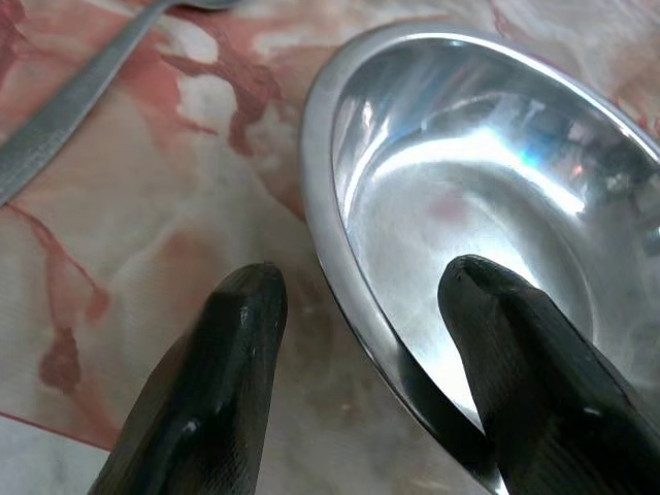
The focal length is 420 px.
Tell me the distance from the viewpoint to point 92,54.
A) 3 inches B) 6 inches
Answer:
B
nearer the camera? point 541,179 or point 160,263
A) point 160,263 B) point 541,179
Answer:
A
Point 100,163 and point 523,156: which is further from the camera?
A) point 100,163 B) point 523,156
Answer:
B
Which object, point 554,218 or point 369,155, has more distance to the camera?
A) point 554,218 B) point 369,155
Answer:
A
